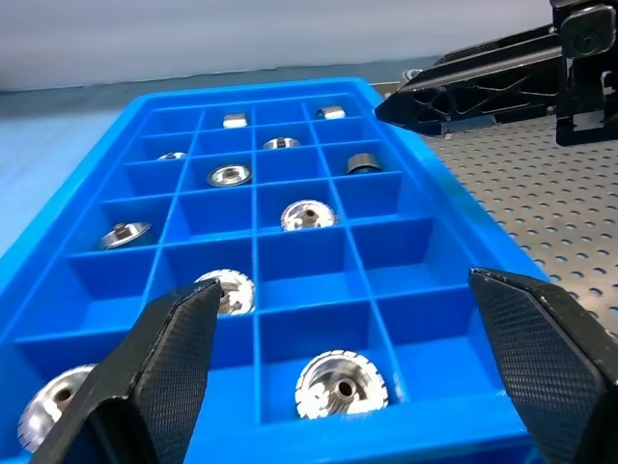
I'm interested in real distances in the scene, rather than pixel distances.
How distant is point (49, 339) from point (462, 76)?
19.2 centimetres

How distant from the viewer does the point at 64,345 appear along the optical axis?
0.498 ft

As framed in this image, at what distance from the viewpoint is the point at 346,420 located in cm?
11.0

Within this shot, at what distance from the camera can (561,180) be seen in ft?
1.079

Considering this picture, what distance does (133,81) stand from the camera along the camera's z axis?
0.591 m

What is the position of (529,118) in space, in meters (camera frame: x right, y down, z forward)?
(0.084, -0.045, 0.144)

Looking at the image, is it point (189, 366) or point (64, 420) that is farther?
point (189, 366)

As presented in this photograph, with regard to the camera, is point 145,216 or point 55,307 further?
point 145,216

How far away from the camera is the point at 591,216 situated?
28.5 cm

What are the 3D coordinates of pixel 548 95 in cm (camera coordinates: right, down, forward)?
(8.6, -5.1, 13.7)

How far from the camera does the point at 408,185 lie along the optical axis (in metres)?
0.245

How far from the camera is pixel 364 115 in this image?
1.103 ft

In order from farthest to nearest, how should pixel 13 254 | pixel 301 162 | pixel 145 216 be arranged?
pixel 301 162, pixel 145 216, pixel 13 254

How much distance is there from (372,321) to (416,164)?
0.367ft

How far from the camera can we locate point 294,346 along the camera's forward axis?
175mm

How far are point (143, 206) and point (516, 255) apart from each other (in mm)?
210

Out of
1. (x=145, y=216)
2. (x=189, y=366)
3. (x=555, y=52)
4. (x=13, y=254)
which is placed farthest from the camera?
(x=145, y=216)

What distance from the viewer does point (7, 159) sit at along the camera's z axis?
387 millimetres

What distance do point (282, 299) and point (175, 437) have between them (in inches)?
5.51

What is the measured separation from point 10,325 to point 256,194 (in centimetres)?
13.8

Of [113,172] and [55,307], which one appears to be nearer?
[55,307]

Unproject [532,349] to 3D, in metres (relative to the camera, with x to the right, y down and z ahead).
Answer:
(0.045, 0.023, 0.076)

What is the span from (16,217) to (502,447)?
1.168 ft
